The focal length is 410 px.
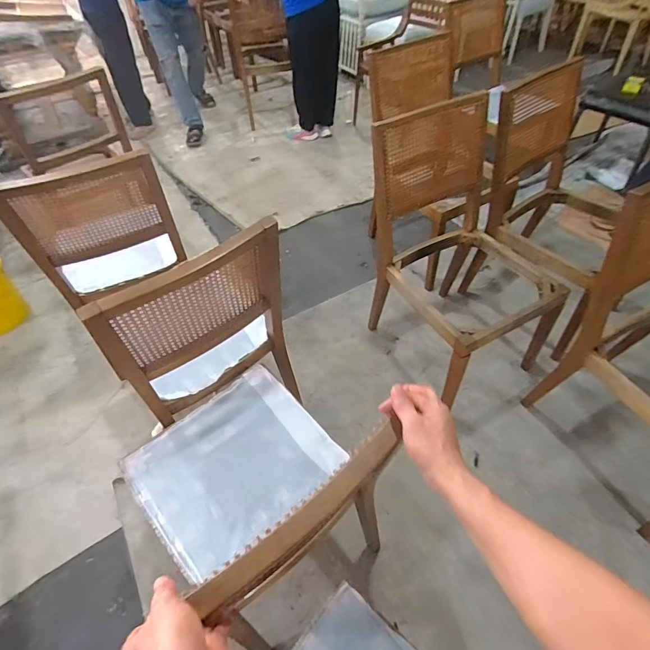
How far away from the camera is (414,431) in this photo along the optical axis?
1.679ft

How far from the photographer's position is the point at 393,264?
58.15 inches

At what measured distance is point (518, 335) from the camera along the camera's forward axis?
67.28 inches

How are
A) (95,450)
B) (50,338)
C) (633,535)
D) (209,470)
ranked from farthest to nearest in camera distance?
(50,338)
(95,450)
(633,535)
(209,470)

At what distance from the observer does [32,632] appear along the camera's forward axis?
116.4cm

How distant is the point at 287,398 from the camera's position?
1120 mm

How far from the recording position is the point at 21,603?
1.19m

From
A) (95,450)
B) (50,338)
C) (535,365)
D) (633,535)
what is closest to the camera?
(633,535)

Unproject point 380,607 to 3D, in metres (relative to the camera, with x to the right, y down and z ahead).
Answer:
(0.152, 0.777, 1.129)

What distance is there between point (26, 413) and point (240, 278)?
4.155 feet

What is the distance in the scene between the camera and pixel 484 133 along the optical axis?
139.7 centimetres

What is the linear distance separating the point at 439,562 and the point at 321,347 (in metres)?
0.85

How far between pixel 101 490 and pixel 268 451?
0.75m

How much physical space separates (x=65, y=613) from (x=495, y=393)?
155.9cm

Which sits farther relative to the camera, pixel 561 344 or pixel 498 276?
pixel 498 276

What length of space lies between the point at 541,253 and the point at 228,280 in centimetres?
113.4

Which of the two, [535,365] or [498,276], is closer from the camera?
[535,365]

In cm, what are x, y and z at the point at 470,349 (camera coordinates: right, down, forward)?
(43.9, 7.4, 124.4)

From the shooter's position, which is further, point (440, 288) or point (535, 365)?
point (440, 288)

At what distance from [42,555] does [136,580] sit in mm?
307

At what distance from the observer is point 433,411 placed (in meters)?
0.53

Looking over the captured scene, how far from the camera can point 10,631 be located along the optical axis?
1.15 metres

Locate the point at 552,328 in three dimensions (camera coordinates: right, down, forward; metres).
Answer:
(0.868, 0.012, 1.566)
